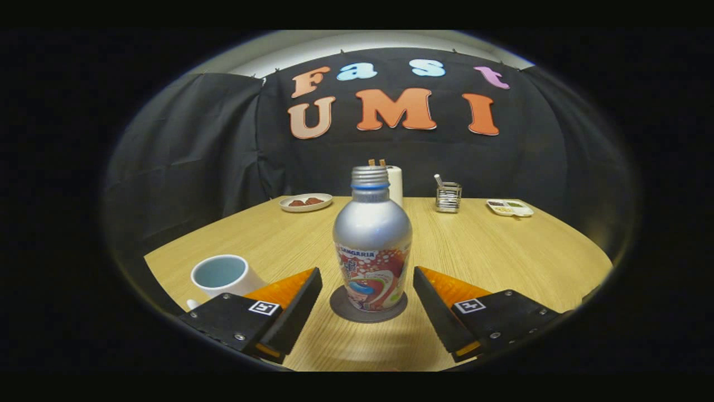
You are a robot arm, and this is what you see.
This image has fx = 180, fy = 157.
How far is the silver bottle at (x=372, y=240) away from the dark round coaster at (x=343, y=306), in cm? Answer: Approx. 13.7 centimetres
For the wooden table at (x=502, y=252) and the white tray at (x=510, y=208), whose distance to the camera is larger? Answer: The white tray
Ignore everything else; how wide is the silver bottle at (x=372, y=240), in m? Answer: Approx. 0.068 metres
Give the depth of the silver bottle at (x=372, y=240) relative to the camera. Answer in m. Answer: Approx. 0.142 metres
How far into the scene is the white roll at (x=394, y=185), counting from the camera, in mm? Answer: Approx. 548 millimetres
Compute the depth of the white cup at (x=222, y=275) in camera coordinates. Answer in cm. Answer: Approx. 17.6 centimetres
